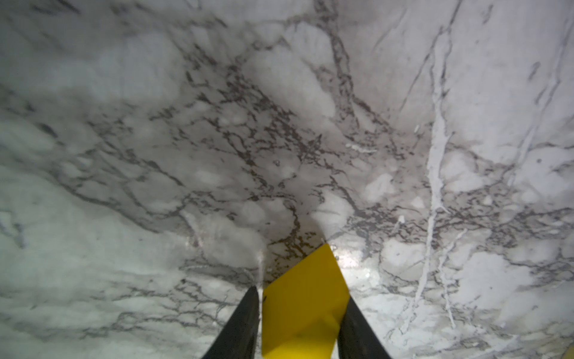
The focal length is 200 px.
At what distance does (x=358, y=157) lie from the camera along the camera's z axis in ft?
0.282

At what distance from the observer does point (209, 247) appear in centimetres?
9.0

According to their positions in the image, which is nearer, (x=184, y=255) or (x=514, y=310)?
(x=184, y=255)

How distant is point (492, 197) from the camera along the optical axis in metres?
0.105

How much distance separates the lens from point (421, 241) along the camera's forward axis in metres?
0.108

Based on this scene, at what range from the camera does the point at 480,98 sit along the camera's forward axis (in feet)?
0.279

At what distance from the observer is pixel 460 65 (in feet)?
0.259

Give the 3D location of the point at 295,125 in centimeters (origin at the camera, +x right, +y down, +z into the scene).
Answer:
(0.0, -2.1, 7.7)

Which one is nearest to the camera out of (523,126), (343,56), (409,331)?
(343,56)

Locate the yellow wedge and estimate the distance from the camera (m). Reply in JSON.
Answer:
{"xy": [302, 310], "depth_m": 0.082}

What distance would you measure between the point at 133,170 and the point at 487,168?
15.5 centimetres

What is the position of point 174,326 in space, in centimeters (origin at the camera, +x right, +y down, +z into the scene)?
(-6.2, 6.8, 10.2)

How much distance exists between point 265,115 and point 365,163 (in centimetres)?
4.6

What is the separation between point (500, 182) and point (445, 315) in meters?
0.090

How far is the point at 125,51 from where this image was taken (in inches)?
2.43

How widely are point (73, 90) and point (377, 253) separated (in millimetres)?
136

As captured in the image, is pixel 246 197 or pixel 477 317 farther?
pixel 477 317

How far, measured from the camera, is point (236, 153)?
0.078m
